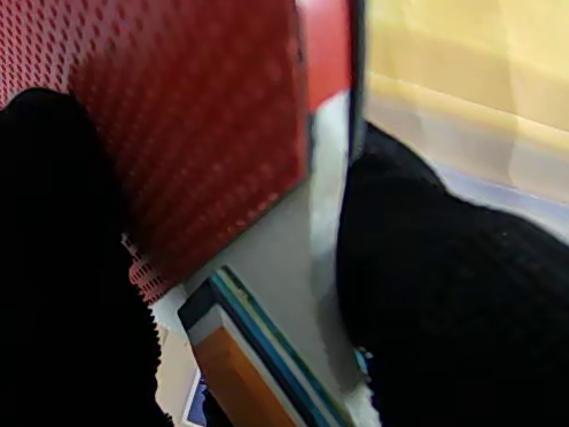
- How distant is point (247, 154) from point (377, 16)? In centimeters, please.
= 57.7
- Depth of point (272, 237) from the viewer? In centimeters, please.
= 8.0
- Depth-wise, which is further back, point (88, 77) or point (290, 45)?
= point (88, 77)
